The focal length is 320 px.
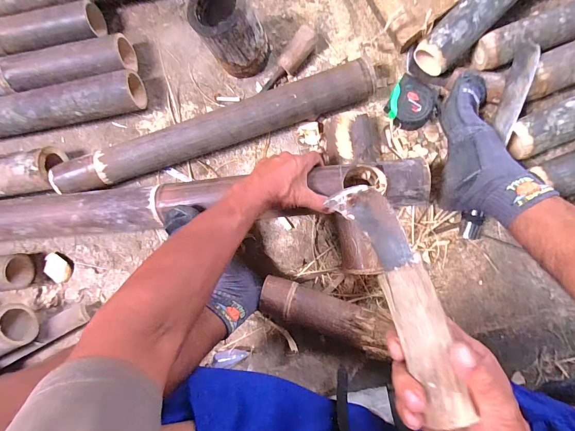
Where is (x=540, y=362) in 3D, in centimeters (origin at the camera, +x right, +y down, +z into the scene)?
(43.0, 25.0, 54.4)

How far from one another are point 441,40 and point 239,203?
419 millimetres

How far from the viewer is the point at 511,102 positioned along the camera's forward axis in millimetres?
521

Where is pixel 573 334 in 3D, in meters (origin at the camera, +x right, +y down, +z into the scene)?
(0.482, 0.200, 0.541)

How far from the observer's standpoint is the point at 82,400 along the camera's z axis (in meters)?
0.197

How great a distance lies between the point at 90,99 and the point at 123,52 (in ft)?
0.400

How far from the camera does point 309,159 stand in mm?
499

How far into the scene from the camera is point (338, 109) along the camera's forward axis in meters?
0.600

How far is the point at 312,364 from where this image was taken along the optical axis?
60.1 centimetres

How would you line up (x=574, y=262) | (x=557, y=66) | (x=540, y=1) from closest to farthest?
(x=574, y=262), (x=557, y=66), (x=540, y=1)

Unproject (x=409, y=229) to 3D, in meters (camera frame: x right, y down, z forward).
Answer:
(0.222, 0.025, 0.584)

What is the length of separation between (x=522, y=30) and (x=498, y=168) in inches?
9.81

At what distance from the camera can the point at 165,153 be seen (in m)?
0.578

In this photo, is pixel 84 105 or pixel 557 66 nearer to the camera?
pixel 557 66

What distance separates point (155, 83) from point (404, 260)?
0.597 m

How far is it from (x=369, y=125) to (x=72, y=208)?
0.529m

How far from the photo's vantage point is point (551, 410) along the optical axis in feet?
1.152

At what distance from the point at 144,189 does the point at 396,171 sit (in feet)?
1.404

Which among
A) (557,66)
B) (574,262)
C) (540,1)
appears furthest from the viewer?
(540,1)

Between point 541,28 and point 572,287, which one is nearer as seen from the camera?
point 572,287

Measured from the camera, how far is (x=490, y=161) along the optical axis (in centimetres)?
47.6

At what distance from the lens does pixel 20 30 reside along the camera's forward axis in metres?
0.583
